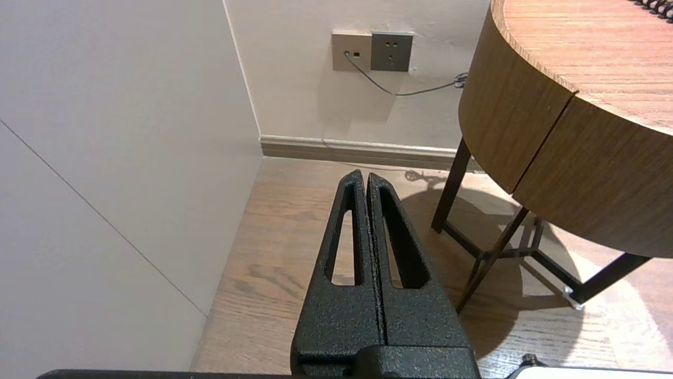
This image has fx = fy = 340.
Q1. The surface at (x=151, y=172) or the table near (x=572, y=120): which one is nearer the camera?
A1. table near (x=572, y=120)

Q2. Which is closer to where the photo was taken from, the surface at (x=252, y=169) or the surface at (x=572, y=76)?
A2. surface at (x=572, y=76)

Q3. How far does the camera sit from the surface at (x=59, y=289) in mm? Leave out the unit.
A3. 407

